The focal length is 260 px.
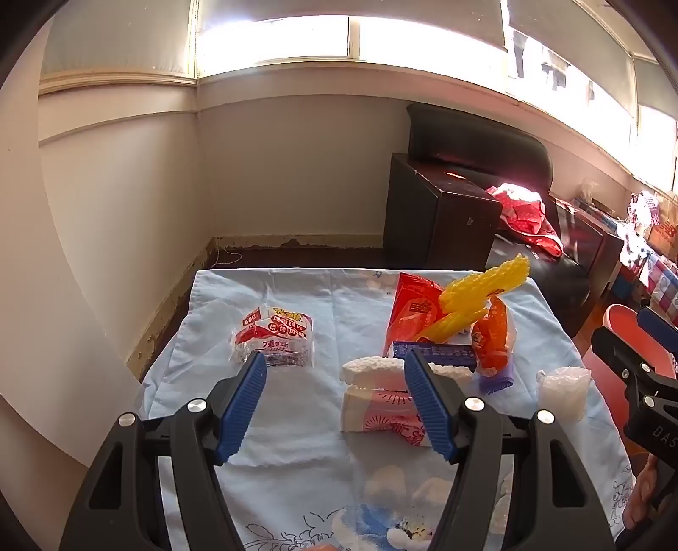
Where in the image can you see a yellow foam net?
(478, 297)

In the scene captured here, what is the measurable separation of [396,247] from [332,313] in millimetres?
785

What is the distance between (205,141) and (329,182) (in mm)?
672

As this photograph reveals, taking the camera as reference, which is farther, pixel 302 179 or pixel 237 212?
pixel 237 212

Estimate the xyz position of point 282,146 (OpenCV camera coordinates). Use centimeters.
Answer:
(-25.4, -66.7, 108.3)

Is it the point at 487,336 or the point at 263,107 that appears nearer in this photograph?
the point at 487,336

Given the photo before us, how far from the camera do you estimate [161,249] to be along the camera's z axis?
883mm

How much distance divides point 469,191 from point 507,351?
54.7 centimetres

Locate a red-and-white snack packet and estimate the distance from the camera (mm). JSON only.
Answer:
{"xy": [276, 338], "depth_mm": 230}

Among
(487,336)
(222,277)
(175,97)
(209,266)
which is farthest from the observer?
(209,266)

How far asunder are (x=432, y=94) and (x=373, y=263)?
0.908 m

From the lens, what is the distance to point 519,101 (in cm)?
81.8

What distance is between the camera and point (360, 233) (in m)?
1.403

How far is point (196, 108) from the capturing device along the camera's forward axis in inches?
35.18

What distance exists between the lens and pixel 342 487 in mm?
152

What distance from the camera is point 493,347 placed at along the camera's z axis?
0.183 meters

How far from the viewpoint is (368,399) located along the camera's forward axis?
16.8 cm

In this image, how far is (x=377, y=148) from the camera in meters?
1.102

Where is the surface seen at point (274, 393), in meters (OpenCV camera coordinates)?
(-0.057, 0.095, 0.219)

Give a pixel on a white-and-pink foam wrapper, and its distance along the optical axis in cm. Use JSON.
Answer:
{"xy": [377, 399], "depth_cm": 16.8}

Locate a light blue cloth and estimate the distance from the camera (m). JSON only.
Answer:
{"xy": [297, 407], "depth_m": 0.209}
